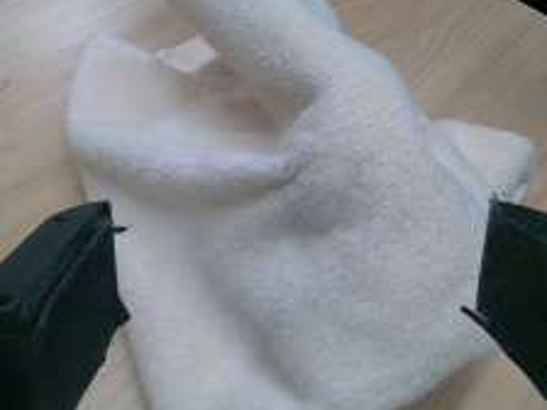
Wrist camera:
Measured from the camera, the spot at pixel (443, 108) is 36.7cm away.
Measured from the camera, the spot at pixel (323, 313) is 20.7cm away.
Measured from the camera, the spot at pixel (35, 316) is 6.7cm away.
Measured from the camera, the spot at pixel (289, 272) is 21.5cm away.
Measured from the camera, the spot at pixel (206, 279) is 23.0cm away.
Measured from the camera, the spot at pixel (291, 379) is 20.6cm away.
